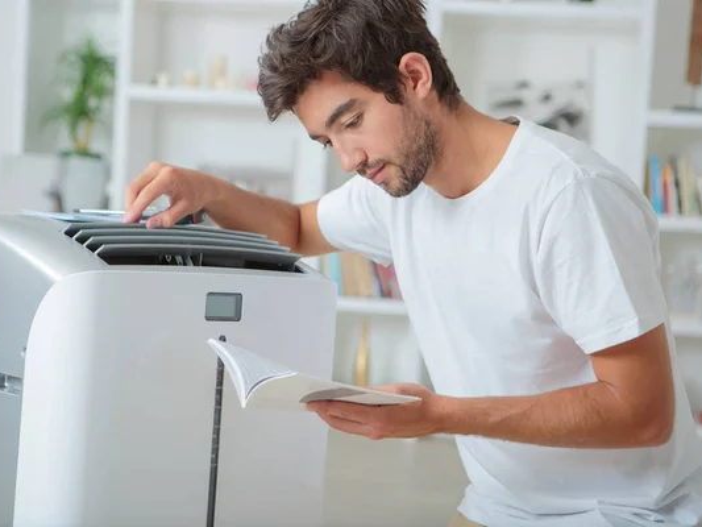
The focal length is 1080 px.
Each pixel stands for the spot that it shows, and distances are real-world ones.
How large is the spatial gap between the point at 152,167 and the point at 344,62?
0.32 metres

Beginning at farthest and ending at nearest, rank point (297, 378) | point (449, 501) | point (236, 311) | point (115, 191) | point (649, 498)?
point (115, 191) > point (449, 501) > point (649, 498) > point (236, 311) > point (297, 378)

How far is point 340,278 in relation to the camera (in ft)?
13.1

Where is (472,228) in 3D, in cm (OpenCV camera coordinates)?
(18, -5, 158)

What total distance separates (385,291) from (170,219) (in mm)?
2516

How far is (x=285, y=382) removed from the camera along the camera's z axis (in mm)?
1077

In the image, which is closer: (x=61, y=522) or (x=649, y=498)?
(x=61, y=522)

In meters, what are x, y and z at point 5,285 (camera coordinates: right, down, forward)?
(-0.42, 0.03, 1.30)

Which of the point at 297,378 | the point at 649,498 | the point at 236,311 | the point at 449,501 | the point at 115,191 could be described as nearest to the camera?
the point at 297,378

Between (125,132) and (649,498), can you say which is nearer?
(649,498)

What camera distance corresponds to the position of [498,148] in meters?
1.59

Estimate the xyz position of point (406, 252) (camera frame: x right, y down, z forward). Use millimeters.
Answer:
(88, -18, 1718)

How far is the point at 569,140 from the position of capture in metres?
1.58

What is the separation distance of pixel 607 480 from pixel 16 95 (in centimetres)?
312

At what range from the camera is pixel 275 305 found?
1.31 metres

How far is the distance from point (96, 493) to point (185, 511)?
0.12 meters

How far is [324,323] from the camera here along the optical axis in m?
1.37

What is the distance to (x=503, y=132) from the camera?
1605mm

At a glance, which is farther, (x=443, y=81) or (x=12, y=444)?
(x=443, y=81)

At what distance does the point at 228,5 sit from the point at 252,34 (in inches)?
7.4

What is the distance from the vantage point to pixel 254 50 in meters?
4.22

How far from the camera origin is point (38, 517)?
1.22 metres

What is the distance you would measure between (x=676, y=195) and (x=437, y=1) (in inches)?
42.6
